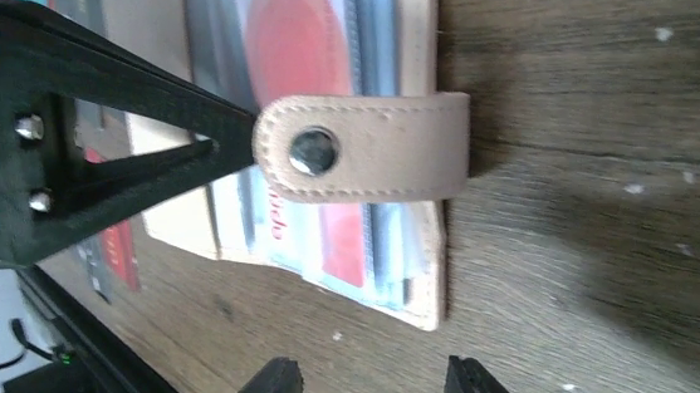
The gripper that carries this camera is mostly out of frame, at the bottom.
Is the gripper lined up with the card holder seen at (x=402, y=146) to within 30mm? Write 1 for yes and 0 for no. 0
If the end effector travels 10mm straight along where it's pointed, does it stop short of the card holder? Write 1 for yes and 0 for no. 1
